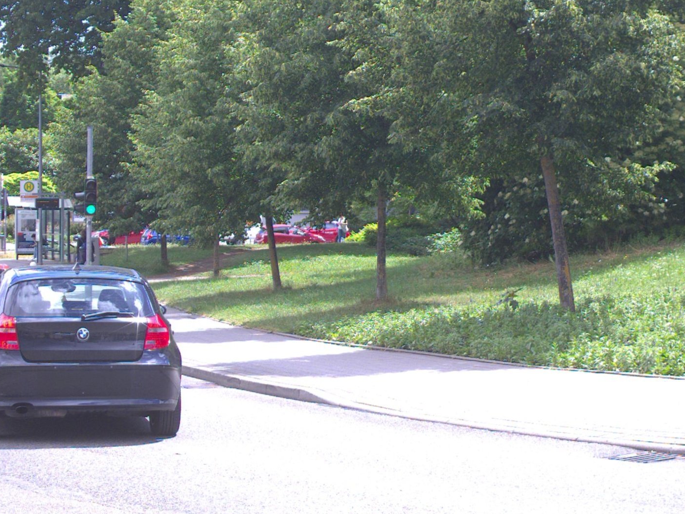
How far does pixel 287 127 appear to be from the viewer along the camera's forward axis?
1272 inches

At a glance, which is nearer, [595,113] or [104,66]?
[595,113]

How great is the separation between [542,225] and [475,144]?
1295 centimetres

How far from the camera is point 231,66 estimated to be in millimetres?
40014

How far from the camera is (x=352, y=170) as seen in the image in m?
32.6

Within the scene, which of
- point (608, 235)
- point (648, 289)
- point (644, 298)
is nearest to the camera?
point (644, 298)

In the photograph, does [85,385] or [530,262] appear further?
[530,262]

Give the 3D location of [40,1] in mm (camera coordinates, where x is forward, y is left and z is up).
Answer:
(65908, 11887, 9980)

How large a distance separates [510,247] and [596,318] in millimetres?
16283

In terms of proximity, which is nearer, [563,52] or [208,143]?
[563,52]

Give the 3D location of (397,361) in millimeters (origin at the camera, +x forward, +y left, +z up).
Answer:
(22887, -754, -1416)

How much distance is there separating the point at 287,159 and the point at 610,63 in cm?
1014

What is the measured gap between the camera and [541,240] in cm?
3817

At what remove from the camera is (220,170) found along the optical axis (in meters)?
39.0

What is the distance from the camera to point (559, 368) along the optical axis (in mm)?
20007

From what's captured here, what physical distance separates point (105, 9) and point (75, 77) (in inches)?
124

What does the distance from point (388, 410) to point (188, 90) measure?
33.4 m

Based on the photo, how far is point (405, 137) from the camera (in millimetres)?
30155

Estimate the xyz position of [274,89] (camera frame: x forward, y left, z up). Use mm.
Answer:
(38016, 1553, 3770)

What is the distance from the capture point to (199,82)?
3969cm

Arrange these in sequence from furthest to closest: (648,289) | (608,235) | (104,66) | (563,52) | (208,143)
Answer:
1. (104,66)
2. (208,143)
3. (608,235)
4. (648,289)
5. (563,52)

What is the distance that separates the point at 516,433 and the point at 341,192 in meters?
18.4

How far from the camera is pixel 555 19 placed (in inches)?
868
